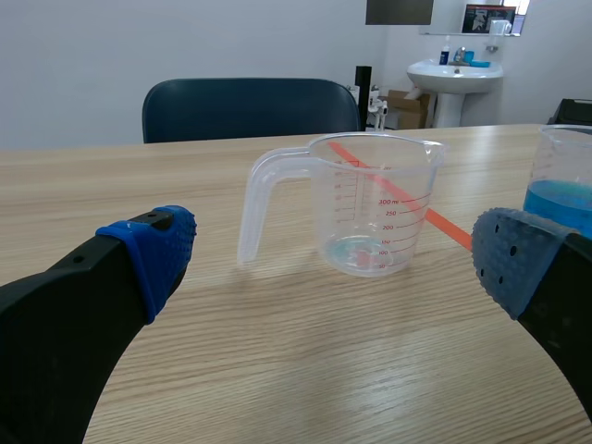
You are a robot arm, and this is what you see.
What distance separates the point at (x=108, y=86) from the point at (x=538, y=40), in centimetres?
about 267.0 cm
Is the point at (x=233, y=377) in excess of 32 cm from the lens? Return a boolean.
false
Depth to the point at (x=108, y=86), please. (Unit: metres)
about 1.063 m
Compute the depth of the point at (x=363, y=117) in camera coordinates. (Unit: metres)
about 2.076 m
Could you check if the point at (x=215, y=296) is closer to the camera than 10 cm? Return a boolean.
false
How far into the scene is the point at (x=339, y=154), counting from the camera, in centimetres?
about 29.0 cm
